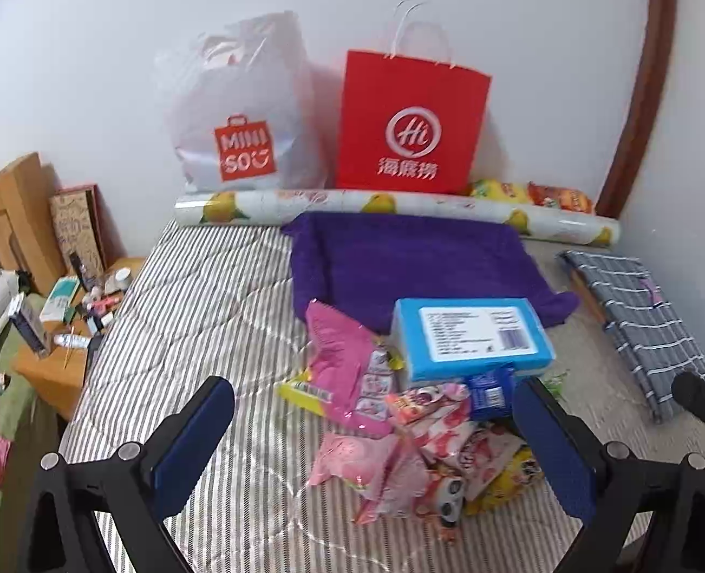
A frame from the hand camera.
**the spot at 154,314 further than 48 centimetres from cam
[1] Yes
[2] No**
[2]

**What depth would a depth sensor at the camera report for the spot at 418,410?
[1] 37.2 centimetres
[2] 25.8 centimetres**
[2]

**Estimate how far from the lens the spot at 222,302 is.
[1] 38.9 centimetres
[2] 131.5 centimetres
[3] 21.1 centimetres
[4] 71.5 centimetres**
[1]

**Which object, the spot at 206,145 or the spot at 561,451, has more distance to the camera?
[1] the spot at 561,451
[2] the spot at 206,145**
[2]

